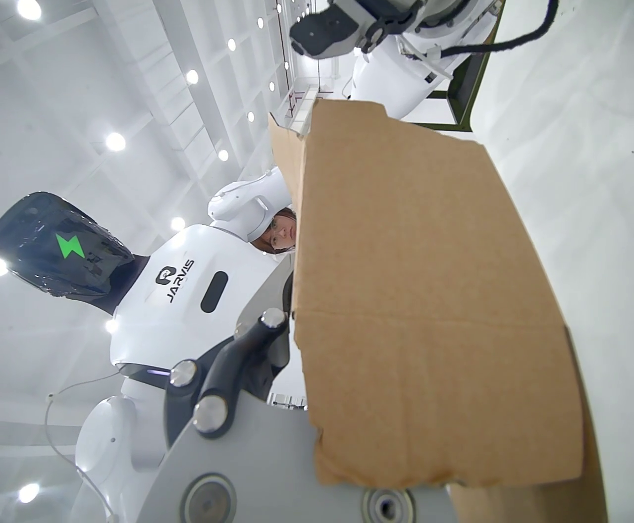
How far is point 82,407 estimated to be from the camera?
3.230m

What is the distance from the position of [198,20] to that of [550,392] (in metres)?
6.205

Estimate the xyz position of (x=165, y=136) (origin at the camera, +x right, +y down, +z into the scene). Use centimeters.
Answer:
(-268.6, -205.0, 430.0)

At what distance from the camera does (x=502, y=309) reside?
2.39 inches

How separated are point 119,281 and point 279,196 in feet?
1.170

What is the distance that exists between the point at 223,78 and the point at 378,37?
618.5cm

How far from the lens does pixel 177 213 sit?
15.064ft

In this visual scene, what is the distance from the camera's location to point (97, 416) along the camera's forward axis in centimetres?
31.3

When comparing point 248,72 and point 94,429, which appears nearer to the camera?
point 94,429

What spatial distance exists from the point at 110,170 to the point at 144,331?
458.3cm

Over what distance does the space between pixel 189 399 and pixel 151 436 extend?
1.349 feet

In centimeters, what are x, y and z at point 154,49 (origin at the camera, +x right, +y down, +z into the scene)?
(-260.5, -332.6, 372.2)

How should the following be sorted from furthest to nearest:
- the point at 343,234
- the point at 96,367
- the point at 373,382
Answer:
1. the point at 96,367
2. the point at 343,234
3. the point at 373,382

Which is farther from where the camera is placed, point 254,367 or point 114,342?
point 114,342

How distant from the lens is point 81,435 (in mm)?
304

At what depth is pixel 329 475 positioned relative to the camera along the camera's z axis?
46 millimetres

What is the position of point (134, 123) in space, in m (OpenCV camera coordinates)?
(-2.926, -2.078, 3.812)

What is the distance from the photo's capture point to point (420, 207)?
0.080 metres

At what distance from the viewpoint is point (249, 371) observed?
69 millimetres

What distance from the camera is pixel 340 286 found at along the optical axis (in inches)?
2.54

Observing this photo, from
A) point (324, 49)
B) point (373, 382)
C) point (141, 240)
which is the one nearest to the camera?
point (373, 382)

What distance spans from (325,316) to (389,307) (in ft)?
0.056

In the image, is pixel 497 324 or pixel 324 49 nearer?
pixel 497 324
